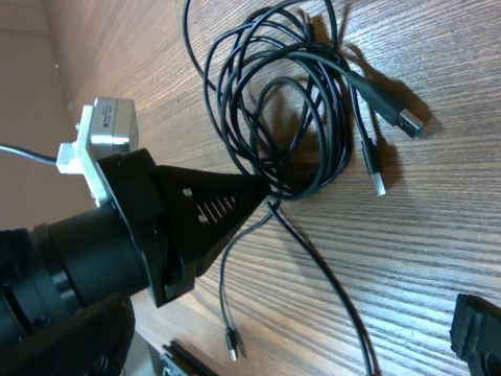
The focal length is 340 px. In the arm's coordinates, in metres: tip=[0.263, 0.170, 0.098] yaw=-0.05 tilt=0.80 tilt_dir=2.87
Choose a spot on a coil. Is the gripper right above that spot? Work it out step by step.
Coil: at (280, 115)
Where the gripper would land: (455, 216)
Error right in the picture ≈ -0.131 m
Error up in the picture ≈ 0.043 m
Picture right, in the arm's axes = (cos(yaw), sin(yaw)) = (cos(-0.05), sin(-0.05)) = (0.999, -0.050)
Picture up, in the arm's axes = (-sin(yaw), cos(yaw)) = (0.050, 0.999)
Move = error right × picture right + error up × picture up = -0.131 × (0.999, -0.050) + 0.043 × (0.050, 0.999) = (-0.129, 0.050) m
New position = tip + move = (0.263, 0.170) + (-0.129, 0.050) = (0.134, 0.220) m
Distance to move = √((-0.129)² + 0.050²) = 0.138 m
Lined up (within 0.02 m)? 0.138 ≥ 0.02, so no
